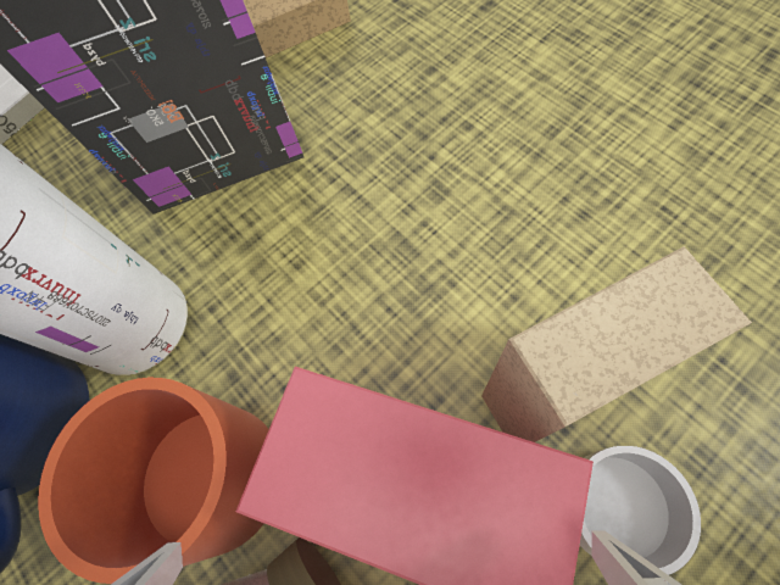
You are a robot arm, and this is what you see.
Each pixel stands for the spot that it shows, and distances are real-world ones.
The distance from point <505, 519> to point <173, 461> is 15 centimeters.
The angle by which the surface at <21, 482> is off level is 83°.
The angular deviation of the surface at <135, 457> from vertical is 0°.
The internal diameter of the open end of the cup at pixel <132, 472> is 5 centimeters.
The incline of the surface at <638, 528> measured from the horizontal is 0°.
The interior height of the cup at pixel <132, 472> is 5 centimeters.
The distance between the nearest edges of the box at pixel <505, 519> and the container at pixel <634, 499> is 1 centimeter.
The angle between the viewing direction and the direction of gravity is 23°.
